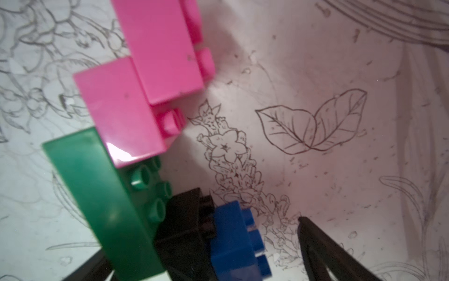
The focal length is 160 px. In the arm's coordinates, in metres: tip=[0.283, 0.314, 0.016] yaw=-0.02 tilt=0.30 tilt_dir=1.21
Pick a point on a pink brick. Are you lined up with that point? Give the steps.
Pink brick: at (139, 134)
Going straight down, the gripper lands at: (220, 219)
Gap right in the picture ~ -0.032 m
Gap up in the picture ~ 0.058 m
Picture right, in the arm's axes = (cos(yaw), sin(yaw)) = (cos(-0.02), sin(-0.02)) = (1.000, -0.020)
Picture up, in the arm's axes = (-sin(yaw), cos(yaw)) = (0.020, 1.000)
Move = gap right * picture right + gap up * picture up = -0.032 * (1.000, -0.020) + 0.058 * (0.020, 1.000) = (-0.031, 0.059) m
Goal = tip + move = (0.283, 0.314) + (-0.031, 0.059) = (0.252, 0.373) m
Length of the move = sqrt((-0.031)**2 + 0.059**2) = 0.067 m
Lined up (within 0.02 m)? 0.067 >= 0.02, so no
